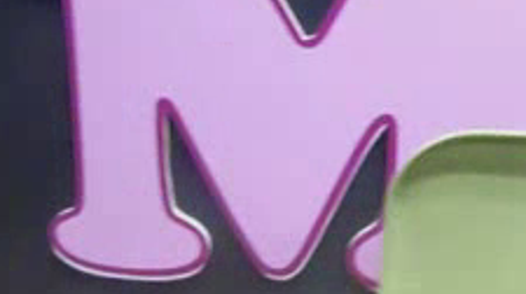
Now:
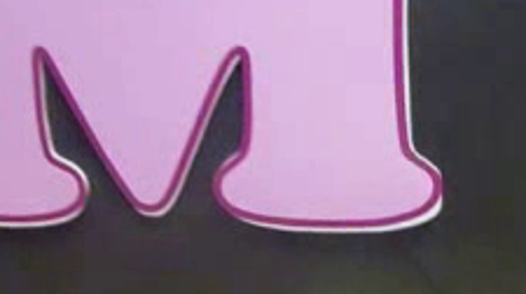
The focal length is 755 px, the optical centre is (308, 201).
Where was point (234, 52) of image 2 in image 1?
[380, 120]
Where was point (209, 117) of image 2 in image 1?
[347, 186]
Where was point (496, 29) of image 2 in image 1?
out of view
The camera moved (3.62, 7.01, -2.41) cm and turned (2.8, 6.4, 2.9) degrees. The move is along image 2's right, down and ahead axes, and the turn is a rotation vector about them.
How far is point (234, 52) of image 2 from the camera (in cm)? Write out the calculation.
Match in image 1: (380, 120)
Lens distortion: too large to triangulate
Depth ~ 45.4 cm
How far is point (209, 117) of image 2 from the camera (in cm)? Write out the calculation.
Match in image 1: (347, 186)
Lens distortion: too large to triangulate
Depth ~ 47.5 cm
